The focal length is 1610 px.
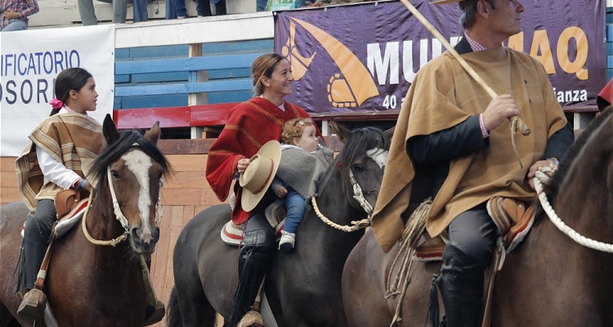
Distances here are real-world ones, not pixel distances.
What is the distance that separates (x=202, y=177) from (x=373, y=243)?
7936 millimetres

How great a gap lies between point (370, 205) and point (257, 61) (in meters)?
2.30

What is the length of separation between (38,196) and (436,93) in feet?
19.3

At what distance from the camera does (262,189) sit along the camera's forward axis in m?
10.9

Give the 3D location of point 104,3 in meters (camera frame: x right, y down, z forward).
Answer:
(-3.17, -2.50, 25.28)

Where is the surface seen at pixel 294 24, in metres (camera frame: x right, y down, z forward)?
(-0.12, -1.43, 16.56)

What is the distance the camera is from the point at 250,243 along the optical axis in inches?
430

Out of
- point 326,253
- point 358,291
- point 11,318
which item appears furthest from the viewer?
point 11,318

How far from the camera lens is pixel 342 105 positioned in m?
15.8

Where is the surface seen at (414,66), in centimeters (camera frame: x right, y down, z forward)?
(102, -91, 1512)

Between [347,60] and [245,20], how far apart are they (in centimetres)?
244

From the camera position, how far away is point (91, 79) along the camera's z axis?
12532mm

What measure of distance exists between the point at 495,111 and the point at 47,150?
613cm

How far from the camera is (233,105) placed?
17.3 meters

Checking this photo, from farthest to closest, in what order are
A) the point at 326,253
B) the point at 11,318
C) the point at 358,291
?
the point at 11,318 > the point at 326,253 > the point at 358,291

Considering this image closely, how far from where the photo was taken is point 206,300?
12592 mm

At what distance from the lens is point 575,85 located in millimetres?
13527

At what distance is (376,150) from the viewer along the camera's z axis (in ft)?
32.8

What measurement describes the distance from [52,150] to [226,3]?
10.4 metres

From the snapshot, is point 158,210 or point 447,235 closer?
point 447,235

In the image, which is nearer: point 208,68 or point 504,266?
point 504,266

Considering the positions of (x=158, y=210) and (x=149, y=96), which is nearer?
(x=158, y=210)

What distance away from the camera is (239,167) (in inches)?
432
